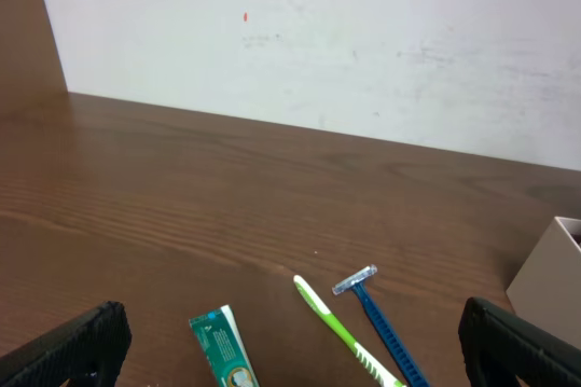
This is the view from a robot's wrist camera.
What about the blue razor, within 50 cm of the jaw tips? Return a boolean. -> true
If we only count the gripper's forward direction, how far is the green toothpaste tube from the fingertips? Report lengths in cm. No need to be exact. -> approx. 12 cm
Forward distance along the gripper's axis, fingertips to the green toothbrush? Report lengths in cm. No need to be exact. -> approx. 10 cm
